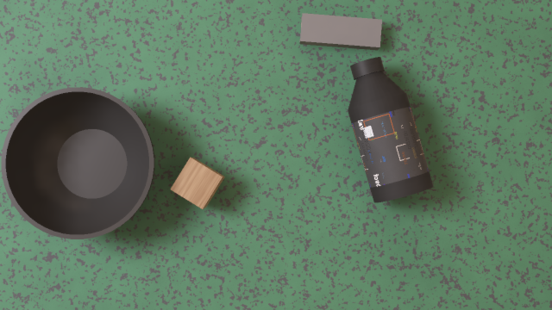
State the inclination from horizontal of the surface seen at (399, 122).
21°
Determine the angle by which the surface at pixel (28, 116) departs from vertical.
9°
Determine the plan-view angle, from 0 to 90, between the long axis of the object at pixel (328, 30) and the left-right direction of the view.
5°
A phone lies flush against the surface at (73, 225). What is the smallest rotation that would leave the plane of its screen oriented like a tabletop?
63°
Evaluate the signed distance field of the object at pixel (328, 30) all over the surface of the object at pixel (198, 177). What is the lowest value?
15.0 centimetres
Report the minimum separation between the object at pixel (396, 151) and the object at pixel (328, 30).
1.3 centimetres
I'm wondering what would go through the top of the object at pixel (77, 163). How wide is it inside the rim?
12.9 centimetres
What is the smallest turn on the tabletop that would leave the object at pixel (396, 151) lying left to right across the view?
74°
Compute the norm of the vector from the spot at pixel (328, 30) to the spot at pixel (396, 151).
13.8 centimetres
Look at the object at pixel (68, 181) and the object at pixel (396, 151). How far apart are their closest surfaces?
18.4 centimetres
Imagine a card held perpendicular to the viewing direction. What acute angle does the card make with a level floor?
1°
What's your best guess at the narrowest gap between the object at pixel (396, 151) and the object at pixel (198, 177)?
13.0 centimetres
